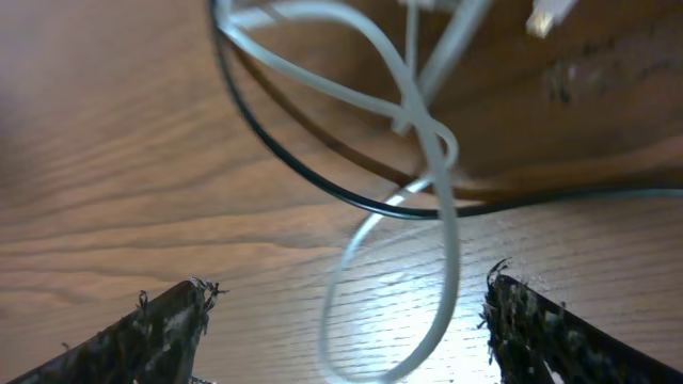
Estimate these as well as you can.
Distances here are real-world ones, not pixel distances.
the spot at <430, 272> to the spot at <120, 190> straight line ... 18.0 centimetres
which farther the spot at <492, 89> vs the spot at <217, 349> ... The spot at <217, 349>
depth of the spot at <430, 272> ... 15.0 centimetres
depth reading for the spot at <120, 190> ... 20.3 centimetres
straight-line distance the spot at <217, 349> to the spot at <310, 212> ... 10.2 centimetres
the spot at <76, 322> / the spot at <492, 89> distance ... 28.8 centimetres
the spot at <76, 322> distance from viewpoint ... 23.3 centimetres
